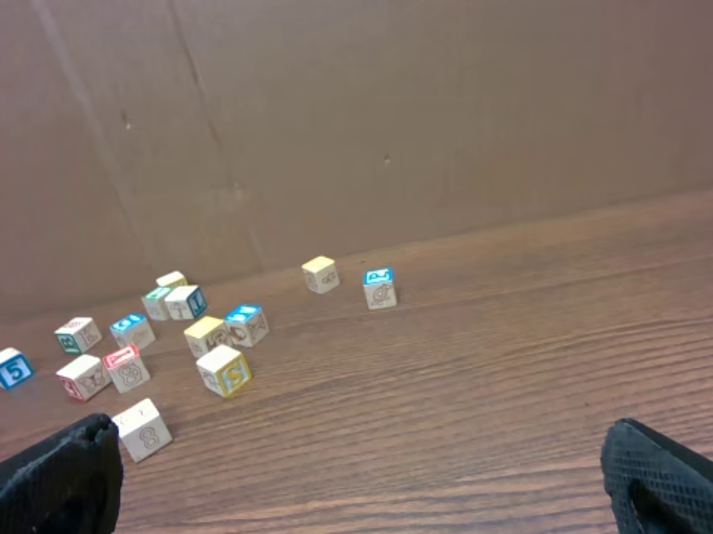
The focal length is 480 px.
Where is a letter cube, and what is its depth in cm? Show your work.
Pixel: (85, 378)
Edge pixels: (65, 390), (102, 365)
Apparent size = √((102 − 65)² + (390 − 365)²) = 45 px
True size ≈ 4.0 cm
Distance from the camera = focal length × true size / apparent size = 480 × 4.0 / 45 = 42.7 cm
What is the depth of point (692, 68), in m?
0.534
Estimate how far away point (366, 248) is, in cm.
63.5
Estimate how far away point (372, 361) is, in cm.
41.8
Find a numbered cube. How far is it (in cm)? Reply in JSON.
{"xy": [9, 368], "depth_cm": 50.8}
